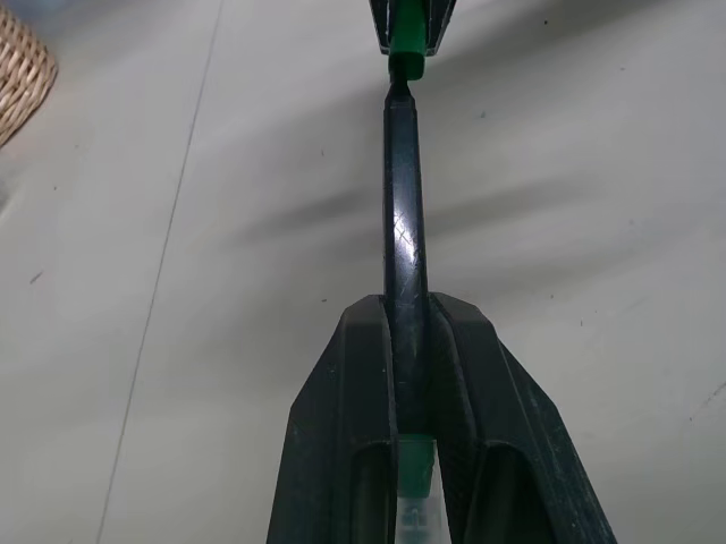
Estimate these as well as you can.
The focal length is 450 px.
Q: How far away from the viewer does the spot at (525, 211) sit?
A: Depth: 0.181 m.
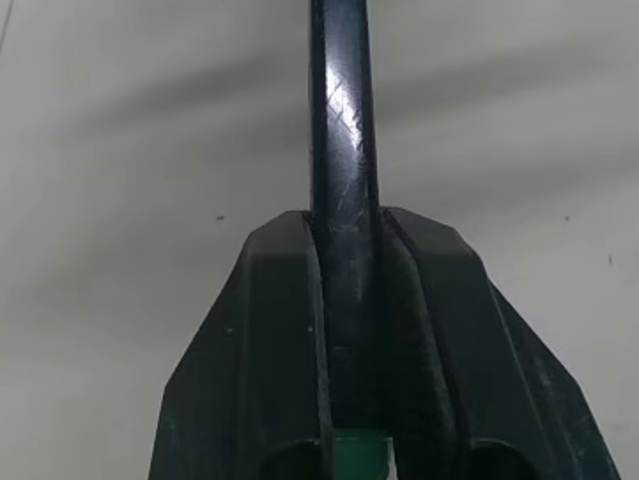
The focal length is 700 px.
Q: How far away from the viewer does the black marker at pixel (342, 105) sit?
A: Depth: 0.097 m.
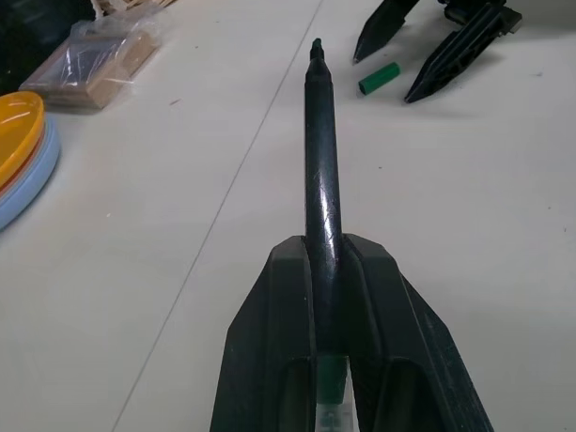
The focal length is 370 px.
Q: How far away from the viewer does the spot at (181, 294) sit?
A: Depth: 0.237 m.
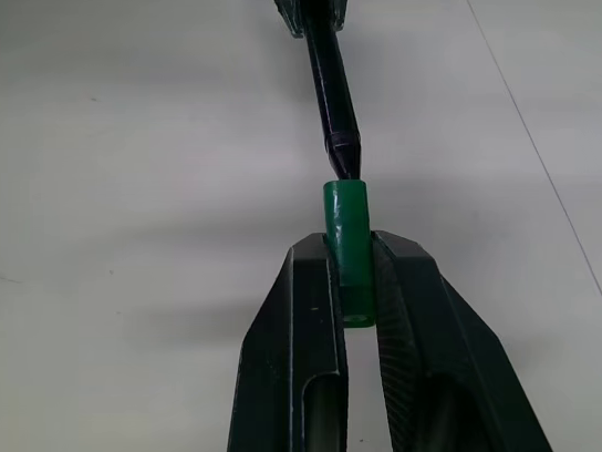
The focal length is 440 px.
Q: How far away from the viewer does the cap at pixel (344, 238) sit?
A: Depth: 0.097 m.
